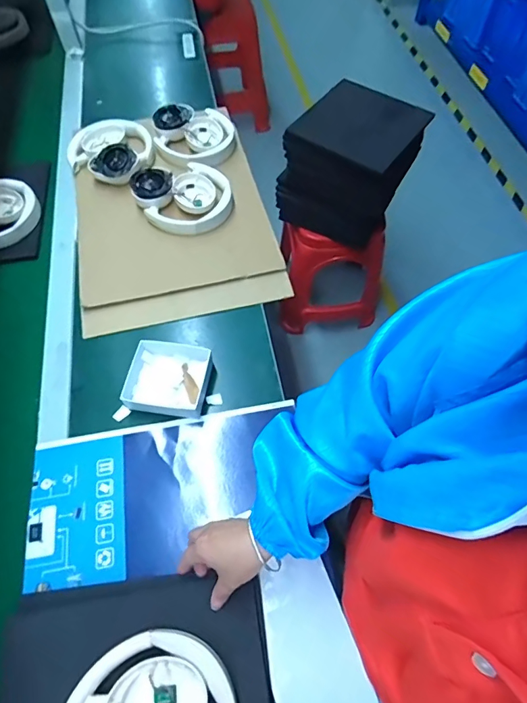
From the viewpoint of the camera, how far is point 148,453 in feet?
1.85

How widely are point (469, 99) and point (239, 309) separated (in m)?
2.15

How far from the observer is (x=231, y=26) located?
1.72m

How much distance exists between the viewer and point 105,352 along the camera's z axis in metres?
0.64

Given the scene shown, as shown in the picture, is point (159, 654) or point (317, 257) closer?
point (159, 654)

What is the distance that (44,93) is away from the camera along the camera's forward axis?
39.17 inches

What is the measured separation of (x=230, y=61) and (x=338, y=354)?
155.2cm

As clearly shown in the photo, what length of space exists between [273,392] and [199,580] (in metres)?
0.26

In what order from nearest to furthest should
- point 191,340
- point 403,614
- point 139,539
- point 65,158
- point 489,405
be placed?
point 489,405
point 403,614
point 139,539
point 191,340
point 65,158

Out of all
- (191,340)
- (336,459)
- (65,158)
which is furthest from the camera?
(65,158)

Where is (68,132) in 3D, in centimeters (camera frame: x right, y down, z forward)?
(-40.7, -45.8, 87.5)

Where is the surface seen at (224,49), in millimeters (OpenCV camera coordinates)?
(-194, -1504, 2088)

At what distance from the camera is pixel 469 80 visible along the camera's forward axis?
6.842 ft

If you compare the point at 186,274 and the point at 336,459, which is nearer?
the point at 336,459

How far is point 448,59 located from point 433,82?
113 mm

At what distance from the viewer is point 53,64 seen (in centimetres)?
105.0

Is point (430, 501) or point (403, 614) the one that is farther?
point (403, 614)

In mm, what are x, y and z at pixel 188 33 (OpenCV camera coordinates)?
(-189, -796, 1049)

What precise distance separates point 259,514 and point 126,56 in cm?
126.6

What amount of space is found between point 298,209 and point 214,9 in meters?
1.13

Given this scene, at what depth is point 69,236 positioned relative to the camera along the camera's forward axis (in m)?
0.74

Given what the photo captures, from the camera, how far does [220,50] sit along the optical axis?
2.07 meters

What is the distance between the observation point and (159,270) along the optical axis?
0.82 m
